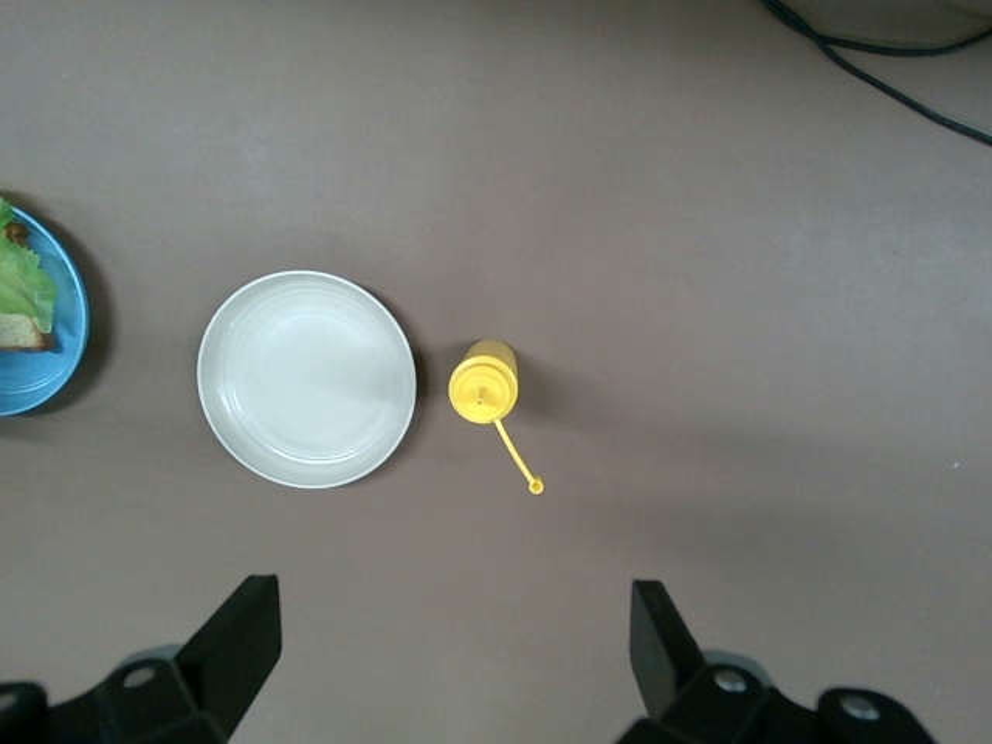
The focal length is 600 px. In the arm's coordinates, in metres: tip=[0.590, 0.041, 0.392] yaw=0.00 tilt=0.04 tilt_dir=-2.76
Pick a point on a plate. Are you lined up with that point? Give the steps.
Plate: pixel (304, 365)
Where the gripper would land: (494, 415)
Error right in the picture ≈ -0.179 m
Error up in the picture ≈ 0.020 m
Picture right, in the arm's axes = (cos(yaw), sin(yaw)) = (cos(0.00), sin(0.00)) = (1.000, 0.000)
Picture up, in the arm's axes = (-sin(yaw), cos(yaw)) = (0.000, 1.000)
Move = error right × picture right + error up × picture up = -0.179 × (1.000, 0.000) + 0.020 × (0.000, 1.000) = (-0.179, 0.020) m
Goal = tip + move = (0.590, 0.041) + (-0.179, 0.020) = (0.411, 0.061) m
Length of the move = √((-0.179)² + 0.020²) = 0.180 m
Lined up (within 0.02 m)? 0.180 ≥ 0.02, so no
